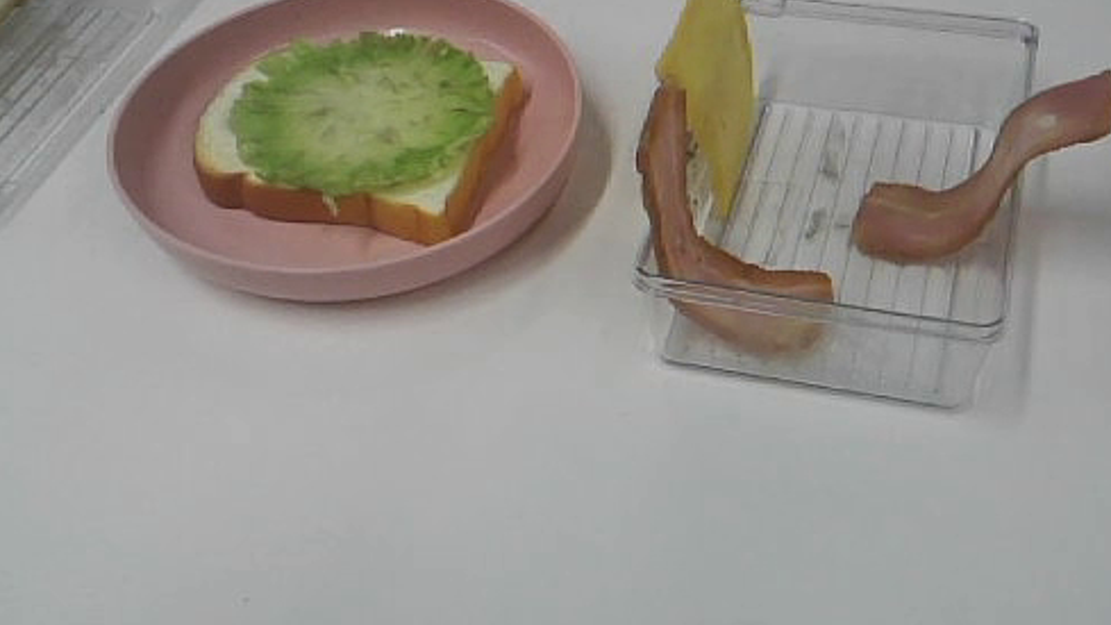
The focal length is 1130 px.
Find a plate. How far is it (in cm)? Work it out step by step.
Position in the image: (291, 260)
Edges: (116, 188), (579, 96)
Size in the image = sqrt((579 - 116)^2 + (188 - 96)^2) = 472 px
Real size: about 19.4 cm
Depth = focal length * real size / size in the image = 1130 * 19.4 / 472 = 46.4 cm
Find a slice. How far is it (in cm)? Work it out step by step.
Position in the image: (373, 132)
Edges: (210, 105), (490, 150)
Size in the image = sqrt((490 - 210)^2 + (150 - 105)^2) = 284 px
Real size: about 12.7 cm
Depth = focal length * real size / size in the image = 1130 * 12.7 / 284 = 50.5 cm
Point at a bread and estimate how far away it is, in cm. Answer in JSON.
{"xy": [428, 212], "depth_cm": 46.1}
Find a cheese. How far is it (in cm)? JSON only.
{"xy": [709, 60], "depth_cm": 45.2}
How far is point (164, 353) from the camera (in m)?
0.45
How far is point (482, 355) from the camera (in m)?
0.44
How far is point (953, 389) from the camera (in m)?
0.41
